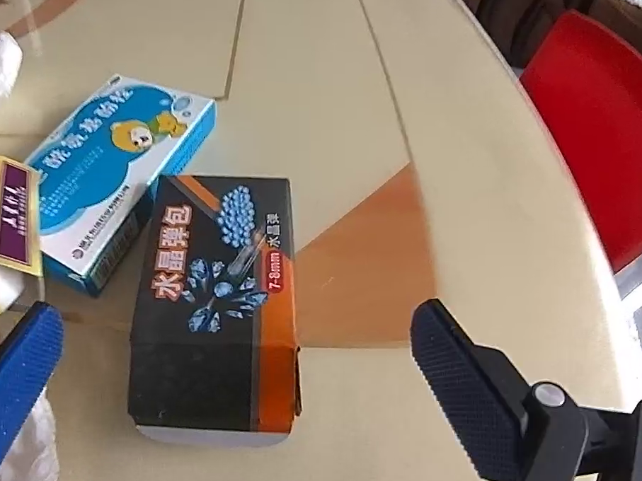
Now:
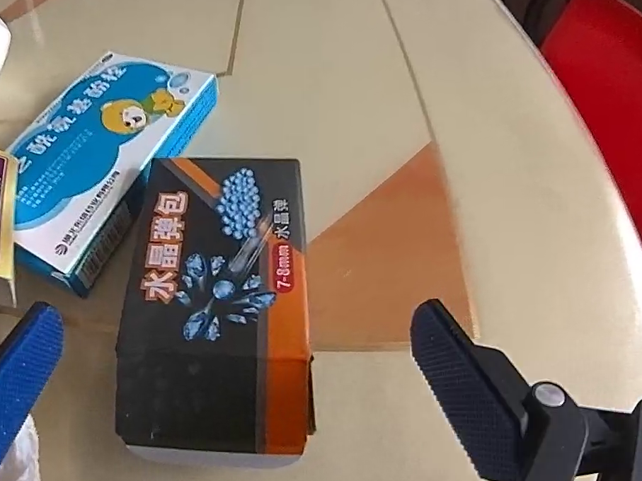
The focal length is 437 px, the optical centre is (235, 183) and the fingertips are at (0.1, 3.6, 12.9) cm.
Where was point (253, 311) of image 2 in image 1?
[249, 308]
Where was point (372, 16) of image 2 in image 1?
[360, 44]
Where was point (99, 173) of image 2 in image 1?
[111, 187]
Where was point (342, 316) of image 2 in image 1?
[325, 315]
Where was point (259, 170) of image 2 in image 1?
[254, 188]
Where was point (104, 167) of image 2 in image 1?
[115, 182]
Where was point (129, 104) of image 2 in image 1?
[137, 125]
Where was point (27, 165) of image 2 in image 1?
[44, 177]
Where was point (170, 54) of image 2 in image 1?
[171, 77]
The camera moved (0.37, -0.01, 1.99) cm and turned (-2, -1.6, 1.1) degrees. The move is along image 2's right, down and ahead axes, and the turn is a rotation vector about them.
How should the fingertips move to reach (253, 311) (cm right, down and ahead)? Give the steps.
In image 1: (249, 308)
Lens distortion: small
With the camera's turn undone = (249, 308) rotated by (2, 1.6, -1.1) degrees = (263, 291)
Shift in y = 291 - 311 = -20 px
Pixels from centre = 291 - 183 = 108 px
Depth = (focal length * move down - pixels from centre * move ahead) / shift = (437 * (-0.01) - 108 * 1.99) / (-20) = (-4.37 - 214.92) / (-20) = -219.29 / (-20) = 11.0 cm
Right of the camera = (x - centre x) * depth / focal length = (253 - 235) * 11.0 / 437 = 0.5 cm
Down from the camera = (y - centre y) * depth / focal length = (311 - 183) * 11.0 / 437 = 3.2 cm
From the fingertips = (right, down, depth) - fingertips = (0.5, 3.2, 11.0) - (0.1, 3.6, 12.9) = (0.4, -0.4, -1.9) cm
Is that point where the fingertips would close? yes
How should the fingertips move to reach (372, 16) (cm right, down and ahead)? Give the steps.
In image 1: (360, 44)
Lens distortion: too large to triangulate
Depth ≈ 26.1 cm
Right of the camera ≈ 9.0 cm
Down from the camera ≈ -10.9 cm
From the fingertips = (right, down, depth) - fingertips = (9.0, -10.9, 26.1) - (0.1, 3.6, 12.9) = (8.9, -14.5, 13.2) cm
Is that point where the fingertips would close? no
